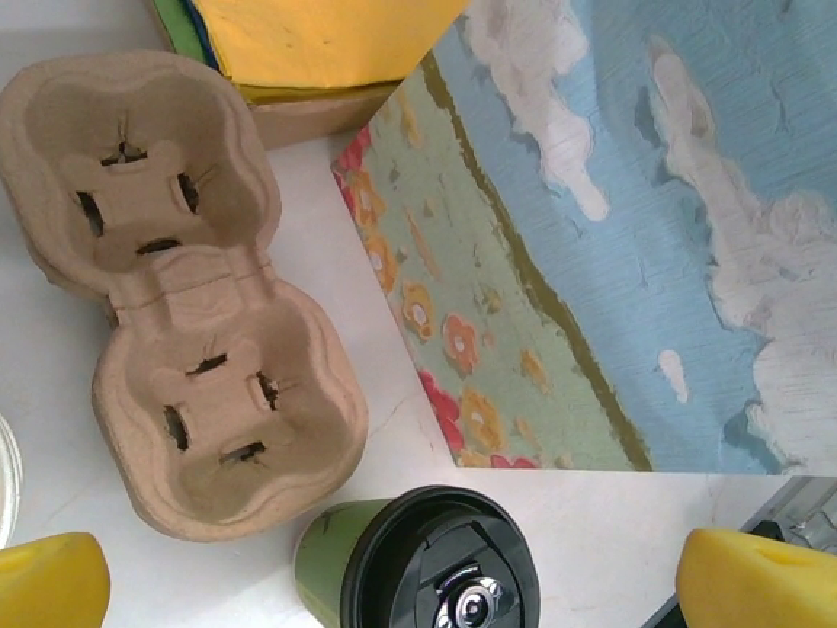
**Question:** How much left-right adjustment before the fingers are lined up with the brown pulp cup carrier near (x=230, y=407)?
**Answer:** left 7.7 centimetres

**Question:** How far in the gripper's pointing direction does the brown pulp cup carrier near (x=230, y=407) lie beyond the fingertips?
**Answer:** ~17.0 centimetres

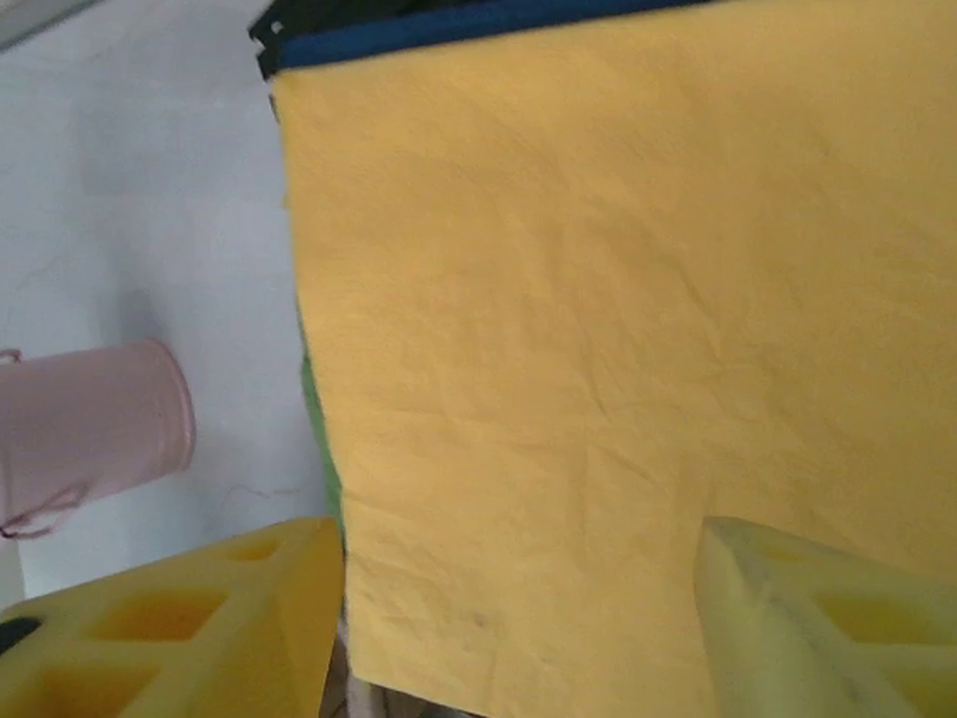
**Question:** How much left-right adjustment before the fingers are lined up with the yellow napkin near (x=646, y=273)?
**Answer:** right 3.0 centimetres

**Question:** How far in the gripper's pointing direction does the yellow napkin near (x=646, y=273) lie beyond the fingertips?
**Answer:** ~7.5 centimetres

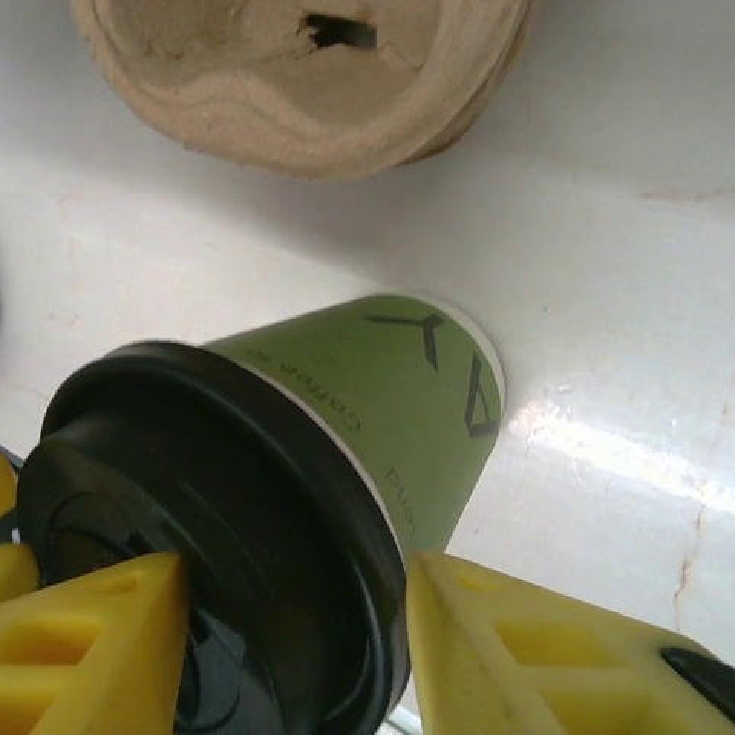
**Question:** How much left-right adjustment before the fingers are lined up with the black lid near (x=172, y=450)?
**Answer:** left 2.0 centimetres

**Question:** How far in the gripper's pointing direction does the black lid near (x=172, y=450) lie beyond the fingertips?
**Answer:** ~1.0 centimetres

